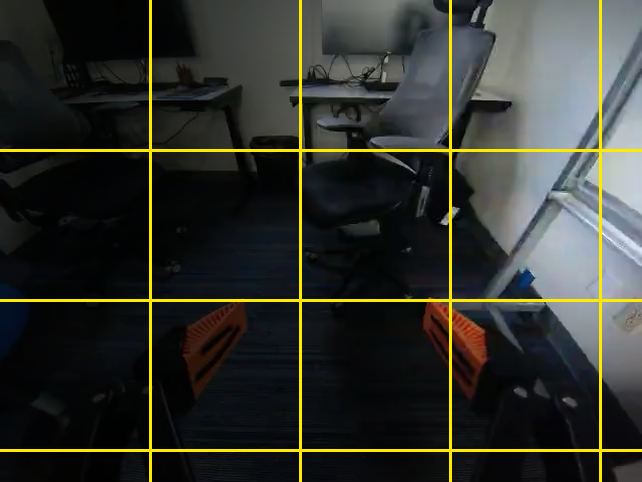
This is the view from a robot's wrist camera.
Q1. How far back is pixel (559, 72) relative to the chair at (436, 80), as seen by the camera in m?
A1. 0.194 m

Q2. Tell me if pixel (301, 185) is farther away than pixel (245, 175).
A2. no

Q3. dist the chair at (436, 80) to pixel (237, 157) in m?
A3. 1.528 m

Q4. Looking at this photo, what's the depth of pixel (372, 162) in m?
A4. 1.121 m

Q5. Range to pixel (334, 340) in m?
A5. 1.045 m

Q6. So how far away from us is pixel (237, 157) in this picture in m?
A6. 1.864 m

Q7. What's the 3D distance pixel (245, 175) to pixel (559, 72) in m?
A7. 1.980 m

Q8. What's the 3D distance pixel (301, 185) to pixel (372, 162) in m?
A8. 0.371 m

